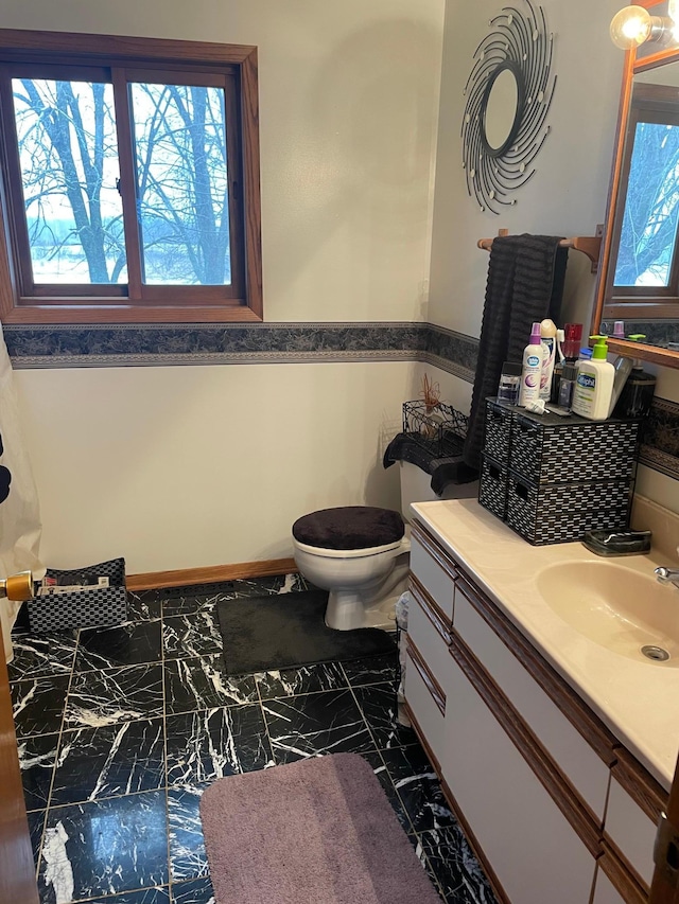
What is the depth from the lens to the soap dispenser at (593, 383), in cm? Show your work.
Edges: (601, 335), (588, 420)
Actual size across the view ~ 19.8 cm
Size in pixels = sqrt((601 - 588)**2 + (420 - 335)**2) = 86 px
Focal length ~ 670 px
Distance from the camera = focal length * actual size / size in pixels = 670 * 19.8 / 86 = 154.3 cm
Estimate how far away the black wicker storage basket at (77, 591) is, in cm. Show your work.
Edges: (26, 602), (127, 591)
Actual size across the view ~ 38.7 cm
Size in pixels = sqrt((127 - 26)**2 + (602 - 591)**2) = 102 px
Distance from the camera = focal length * actual size / size in pixels = 670 * 38.7 / 102 = 254.2 cm
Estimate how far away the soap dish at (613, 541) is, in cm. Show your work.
Edges: (582, 543), (651, 541)
Actual size across the view ~ 15.7 cm
Size in pixels = sqrt((651 - 582)**2 + (543 - 541)**2) = 69 px
Distance from the camera = focal length * actual size / size in pixels = 670 * 15.7 / 69 = 152.4 cm
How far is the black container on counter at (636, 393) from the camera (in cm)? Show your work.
Edges: (642, 369), (621, 419)
Actual size across the view ~ 12.6 cm
Size in pixels = sqrt((642 - 621)**2 + (419 - 369)**2) = 54 px
Distance from the camera = focal length * actual size / size in pixels = 670 * 12.6 / 54 = 156.3 cm
